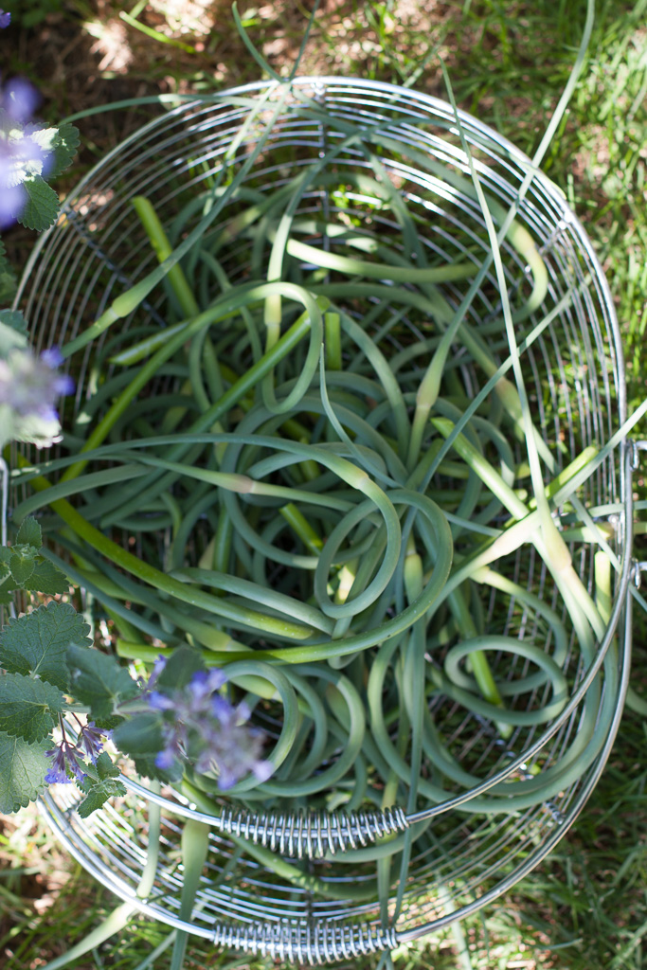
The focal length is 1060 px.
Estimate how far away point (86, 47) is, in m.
0.665
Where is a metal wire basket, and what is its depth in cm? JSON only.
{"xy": [568, 417], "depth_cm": 59.7}
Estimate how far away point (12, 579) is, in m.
0.425
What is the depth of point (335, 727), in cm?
52.1
